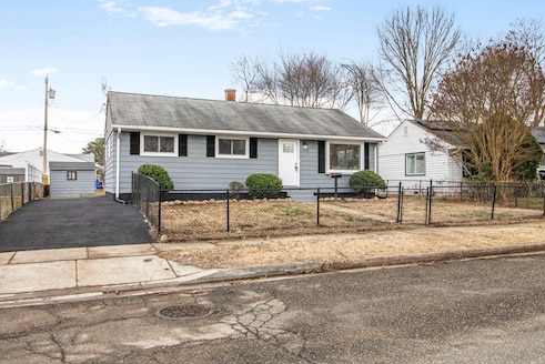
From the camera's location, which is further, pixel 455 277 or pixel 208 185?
pixel 208 185

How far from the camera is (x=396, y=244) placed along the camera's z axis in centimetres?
845

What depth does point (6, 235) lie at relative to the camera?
8276mm

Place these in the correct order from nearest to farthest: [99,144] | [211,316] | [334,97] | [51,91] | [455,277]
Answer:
[211,316] < [455,277] < [51,91] < [334,97] < [99,144]

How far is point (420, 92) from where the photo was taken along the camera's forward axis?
34164 millimetres

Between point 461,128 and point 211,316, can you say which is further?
point 461,128

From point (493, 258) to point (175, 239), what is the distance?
615 centimetres

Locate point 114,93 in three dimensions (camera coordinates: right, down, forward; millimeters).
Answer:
(-6882, -3850, 17386)

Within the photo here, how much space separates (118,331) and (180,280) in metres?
1.99

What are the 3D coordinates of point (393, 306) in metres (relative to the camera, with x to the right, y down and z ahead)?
(1.38, 1.43, 4.79)

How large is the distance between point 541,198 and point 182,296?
50.2ft

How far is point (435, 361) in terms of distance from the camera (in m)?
3.30

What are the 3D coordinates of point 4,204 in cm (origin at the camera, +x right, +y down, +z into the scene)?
(-755, 64, 1109)

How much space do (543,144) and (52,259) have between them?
28.7m

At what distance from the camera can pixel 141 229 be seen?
938cm

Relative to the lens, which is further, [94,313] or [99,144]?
[99,144]

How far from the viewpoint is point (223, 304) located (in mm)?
4870

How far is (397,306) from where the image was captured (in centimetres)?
479

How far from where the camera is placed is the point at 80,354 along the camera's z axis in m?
3.33

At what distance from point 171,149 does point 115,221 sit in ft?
18.7

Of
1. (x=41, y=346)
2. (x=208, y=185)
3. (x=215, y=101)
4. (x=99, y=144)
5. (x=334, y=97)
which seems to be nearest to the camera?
(x=41, y=346)

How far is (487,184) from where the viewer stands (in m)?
15.4

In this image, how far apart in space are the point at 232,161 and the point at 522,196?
36.0 feet
